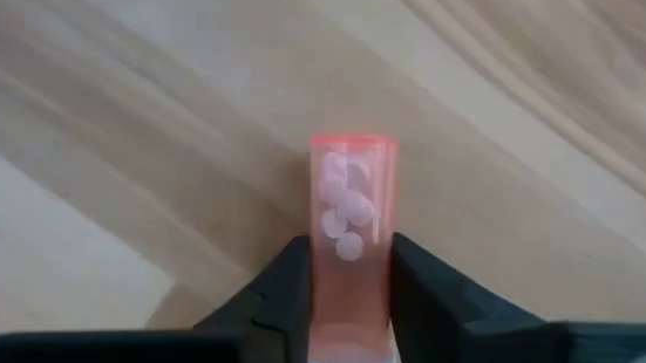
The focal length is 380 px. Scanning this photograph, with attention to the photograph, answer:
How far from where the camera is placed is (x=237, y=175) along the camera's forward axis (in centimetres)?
11.1

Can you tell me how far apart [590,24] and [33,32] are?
0.16m

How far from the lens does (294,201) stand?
0.11m

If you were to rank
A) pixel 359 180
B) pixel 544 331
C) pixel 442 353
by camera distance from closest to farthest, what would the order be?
pixel 544 331
pixel 442 353
pixel 359 180

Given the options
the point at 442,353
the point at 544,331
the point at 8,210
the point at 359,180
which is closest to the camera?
the point at 544,331

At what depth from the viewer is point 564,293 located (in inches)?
4.46

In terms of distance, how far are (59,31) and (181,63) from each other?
37 millimetres

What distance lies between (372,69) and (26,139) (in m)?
0.10

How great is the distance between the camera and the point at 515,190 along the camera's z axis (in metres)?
0.11

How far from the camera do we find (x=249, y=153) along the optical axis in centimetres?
11.0

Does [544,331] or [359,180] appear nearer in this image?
[544,331]

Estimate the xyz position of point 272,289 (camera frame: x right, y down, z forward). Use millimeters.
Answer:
(-10, 21, 72)

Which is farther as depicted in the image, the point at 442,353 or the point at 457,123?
the point at 457,123

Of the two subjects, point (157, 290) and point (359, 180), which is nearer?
point (359, 180)

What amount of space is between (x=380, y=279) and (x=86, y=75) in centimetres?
10.1

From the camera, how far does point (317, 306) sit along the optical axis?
0.311ft

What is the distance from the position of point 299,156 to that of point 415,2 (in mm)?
52

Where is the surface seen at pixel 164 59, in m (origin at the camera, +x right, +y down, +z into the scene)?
(-0.045, -0.035, 0.107)

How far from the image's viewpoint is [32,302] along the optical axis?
0.12 metres

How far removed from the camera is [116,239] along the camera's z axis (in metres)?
0.12

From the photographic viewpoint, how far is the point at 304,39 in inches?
4.17

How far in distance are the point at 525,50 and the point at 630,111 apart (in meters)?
0.03

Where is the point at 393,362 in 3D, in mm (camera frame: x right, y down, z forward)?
(19, 48, 100)
